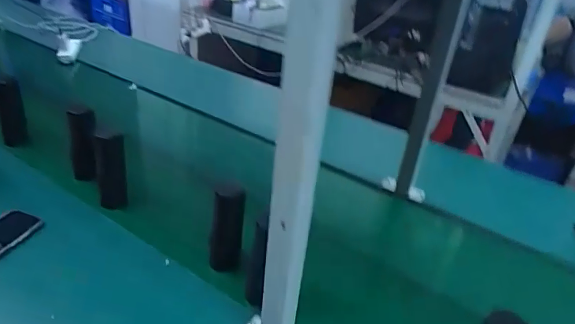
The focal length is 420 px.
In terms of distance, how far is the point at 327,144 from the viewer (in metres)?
1.579

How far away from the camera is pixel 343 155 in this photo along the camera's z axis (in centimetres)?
158.3

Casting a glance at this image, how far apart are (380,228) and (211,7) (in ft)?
6.805

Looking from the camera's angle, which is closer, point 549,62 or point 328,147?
point 328,147

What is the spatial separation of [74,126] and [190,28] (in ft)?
5.686

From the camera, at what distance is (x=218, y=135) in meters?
1.398

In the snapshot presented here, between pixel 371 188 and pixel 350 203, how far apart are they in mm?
81

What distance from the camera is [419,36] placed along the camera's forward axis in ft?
6.661

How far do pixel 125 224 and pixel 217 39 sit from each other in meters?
1.746

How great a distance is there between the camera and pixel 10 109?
1.070 metres

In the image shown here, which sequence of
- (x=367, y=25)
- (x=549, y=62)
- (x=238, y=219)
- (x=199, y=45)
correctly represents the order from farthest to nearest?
(x=199, y=45) > (x=549, y=62) > (x=367, y=25) > (x=238, y=219)

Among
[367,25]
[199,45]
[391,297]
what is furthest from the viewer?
[199,45]

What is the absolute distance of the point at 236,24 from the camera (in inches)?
100.57

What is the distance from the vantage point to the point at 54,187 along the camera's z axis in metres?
0.936

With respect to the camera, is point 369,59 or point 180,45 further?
point 180,45

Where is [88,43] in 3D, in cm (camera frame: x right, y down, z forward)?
(-90.8, -54.2, 193.3)

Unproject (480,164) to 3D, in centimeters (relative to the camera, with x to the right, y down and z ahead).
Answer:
(58.2, 0.6, 127.8)

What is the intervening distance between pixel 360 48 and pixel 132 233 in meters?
1.596

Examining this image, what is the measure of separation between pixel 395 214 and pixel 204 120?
2.270 feet

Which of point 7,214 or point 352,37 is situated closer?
point 7,214

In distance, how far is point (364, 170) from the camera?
1.575 meters

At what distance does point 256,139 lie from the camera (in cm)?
127.7

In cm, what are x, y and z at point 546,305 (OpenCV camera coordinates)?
(50.2, 27.7, 82.1)
